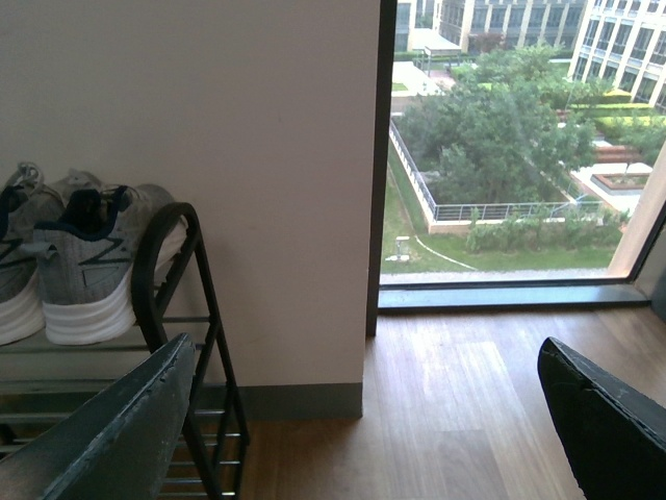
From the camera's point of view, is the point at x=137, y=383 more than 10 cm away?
no
